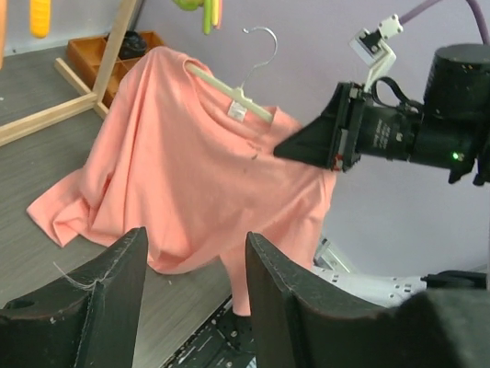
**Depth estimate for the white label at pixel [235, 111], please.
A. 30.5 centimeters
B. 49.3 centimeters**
B

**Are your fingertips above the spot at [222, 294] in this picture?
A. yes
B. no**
A

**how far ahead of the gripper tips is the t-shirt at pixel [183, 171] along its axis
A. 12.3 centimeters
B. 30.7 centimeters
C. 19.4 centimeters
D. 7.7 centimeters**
B

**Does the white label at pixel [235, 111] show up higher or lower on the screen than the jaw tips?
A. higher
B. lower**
A

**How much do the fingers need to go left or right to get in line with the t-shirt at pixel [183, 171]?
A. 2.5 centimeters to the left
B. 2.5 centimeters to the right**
A

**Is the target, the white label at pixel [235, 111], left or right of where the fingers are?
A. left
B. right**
B

